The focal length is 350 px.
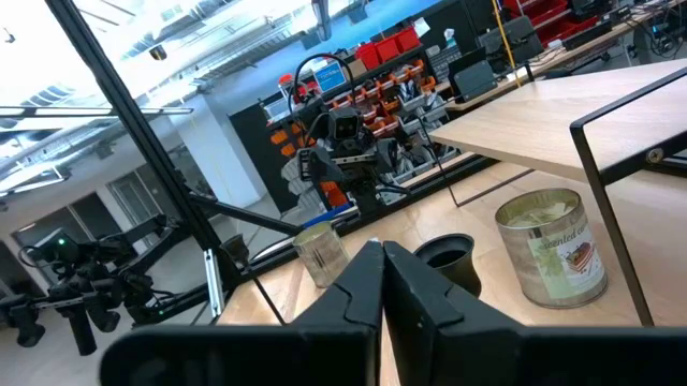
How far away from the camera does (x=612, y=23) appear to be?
237.1 cm

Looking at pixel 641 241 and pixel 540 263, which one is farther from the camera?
pixel 641 241

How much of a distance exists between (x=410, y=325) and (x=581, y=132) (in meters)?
0.20

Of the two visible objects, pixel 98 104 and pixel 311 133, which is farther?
pixel 98 104

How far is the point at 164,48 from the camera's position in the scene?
392.4 centimetres

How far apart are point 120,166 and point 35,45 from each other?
146.2 cm

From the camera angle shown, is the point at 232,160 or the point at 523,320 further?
the point at 232,160

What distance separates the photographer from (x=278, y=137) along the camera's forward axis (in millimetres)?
2913

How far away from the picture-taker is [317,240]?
575 millimetres

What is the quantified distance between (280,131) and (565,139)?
2.75 metres

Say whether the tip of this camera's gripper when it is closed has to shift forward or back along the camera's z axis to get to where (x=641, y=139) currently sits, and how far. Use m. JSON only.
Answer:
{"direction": "forward", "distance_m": 0.115}

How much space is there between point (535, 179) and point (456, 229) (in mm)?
172

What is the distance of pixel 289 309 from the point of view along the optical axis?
57.8cm

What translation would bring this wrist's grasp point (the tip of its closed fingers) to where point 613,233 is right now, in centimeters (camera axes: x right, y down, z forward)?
(16.4, 0.6, 11.5)

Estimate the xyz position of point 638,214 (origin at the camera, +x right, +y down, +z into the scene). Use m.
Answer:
(0.328, 0.022, 0.385)

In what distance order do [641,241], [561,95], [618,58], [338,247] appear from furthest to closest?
1. [618,58]
2. [338,247]
3. [561,95]
4. [641,241]

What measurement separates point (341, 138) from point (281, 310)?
1.031 ft

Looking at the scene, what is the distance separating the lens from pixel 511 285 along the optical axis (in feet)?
1.24

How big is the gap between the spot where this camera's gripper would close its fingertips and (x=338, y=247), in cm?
49.0

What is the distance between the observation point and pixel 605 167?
213 millimetres

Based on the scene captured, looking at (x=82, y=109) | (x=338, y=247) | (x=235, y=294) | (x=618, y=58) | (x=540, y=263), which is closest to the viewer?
(x=540, y=263)

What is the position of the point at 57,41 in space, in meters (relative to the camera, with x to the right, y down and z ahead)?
(-2.718, -1.452, 3.234)

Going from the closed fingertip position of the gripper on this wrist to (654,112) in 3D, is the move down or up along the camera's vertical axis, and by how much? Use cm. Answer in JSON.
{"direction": "up", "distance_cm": 8.0}

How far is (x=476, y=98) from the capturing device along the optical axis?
2203mm

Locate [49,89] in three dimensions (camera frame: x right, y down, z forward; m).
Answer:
(-3.024, -1.081, 3.504)

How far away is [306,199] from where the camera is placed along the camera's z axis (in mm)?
3163

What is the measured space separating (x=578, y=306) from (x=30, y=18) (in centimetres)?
425.6
